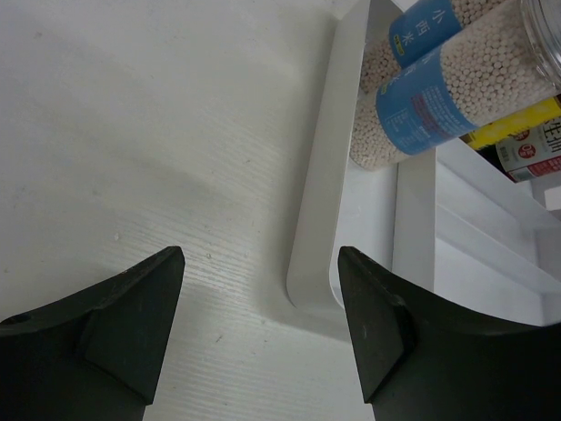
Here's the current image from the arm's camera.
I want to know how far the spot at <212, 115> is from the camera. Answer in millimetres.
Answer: 226 mm.
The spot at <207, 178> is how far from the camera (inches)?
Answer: 8.4 in.
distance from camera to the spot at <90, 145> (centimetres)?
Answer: 18.0 cm.
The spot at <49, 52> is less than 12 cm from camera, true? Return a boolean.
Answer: False
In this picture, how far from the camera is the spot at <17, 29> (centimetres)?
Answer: 17.5 cm.
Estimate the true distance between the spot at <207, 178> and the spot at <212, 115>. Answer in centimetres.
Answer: 4.4 cm.
